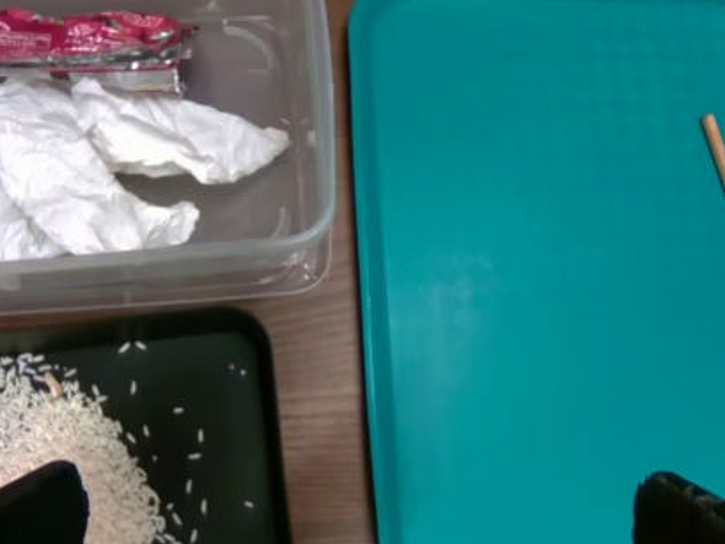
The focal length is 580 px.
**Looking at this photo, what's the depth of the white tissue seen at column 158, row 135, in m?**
0.298 m.

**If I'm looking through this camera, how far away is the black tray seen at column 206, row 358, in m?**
0.325 m.

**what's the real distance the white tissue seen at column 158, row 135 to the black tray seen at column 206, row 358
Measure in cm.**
12.3 cm.

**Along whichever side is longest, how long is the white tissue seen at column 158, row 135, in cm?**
9.9 cm.

